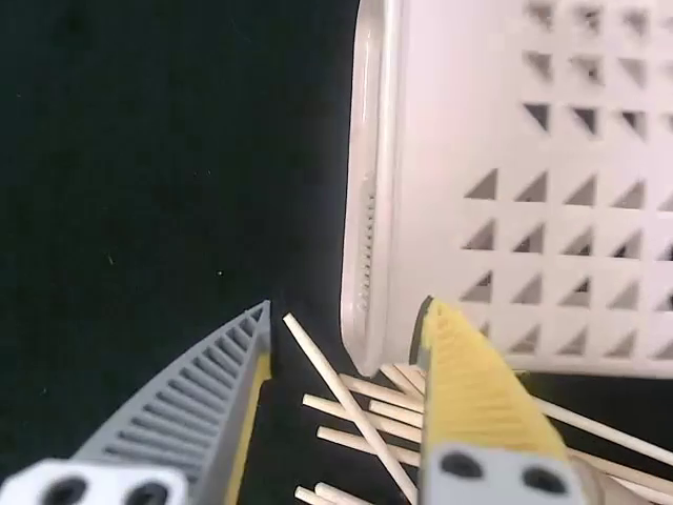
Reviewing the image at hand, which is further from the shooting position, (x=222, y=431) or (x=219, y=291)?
(x=219, y=291)

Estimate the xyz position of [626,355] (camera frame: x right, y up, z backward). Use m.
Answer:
(0.096, -0.035, -0.153)

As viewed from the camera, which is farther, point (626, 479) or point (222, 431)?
point (626, 479)

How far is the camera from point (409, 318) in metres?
0.15

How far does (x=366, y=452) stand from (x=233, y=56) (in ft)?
0.59

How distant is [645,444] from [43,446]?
265 millimetres

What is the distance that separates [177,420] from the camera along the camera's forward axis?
89 millimetres

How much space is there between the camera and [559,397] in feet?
0.71

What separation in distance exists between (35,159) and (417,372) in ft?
0.60

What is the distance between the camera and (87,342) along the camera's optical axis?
0.20 meters

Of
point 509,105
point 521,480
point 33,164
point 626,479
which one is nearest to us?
point 521,480

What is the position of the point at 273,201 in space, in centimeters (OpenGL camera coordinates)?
(-2.2, 1.9, -20.5)

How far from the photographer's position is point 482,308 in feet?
0.49

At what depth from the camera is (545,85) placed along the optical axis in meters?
0.14

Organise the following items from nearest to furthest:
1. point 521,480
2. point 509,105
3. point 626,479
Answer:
point 521,480 < point 509,105 < point 626,479

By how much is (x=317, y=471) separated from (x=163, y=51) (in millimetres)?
191

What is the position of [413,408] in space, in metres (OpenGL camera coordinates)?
(0.039, -0.071, -0.208)

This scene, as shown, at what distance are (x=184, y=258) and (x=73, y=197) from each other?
51 mm

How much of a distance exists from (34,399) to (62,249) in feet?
0.20

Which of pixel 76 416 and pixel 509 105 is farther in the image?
pixel 76 416

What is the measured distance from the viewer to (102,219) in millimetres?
198

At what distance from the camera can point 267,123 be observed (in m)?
0.20

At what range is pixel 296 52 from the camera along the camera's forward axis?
207mm
